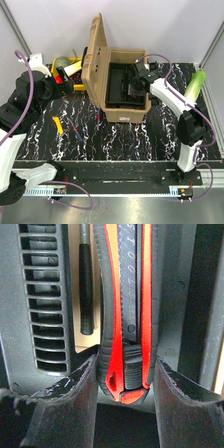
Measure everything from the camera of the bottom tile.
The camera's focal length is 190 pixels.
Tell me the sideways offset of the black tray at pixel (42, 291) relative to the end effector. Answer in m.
Left: 0.048 m
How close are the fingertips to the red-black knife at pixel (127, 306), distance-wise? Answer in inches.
2.1 in
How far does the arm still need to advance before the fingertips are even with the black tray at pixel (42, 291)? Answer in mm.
8 mm
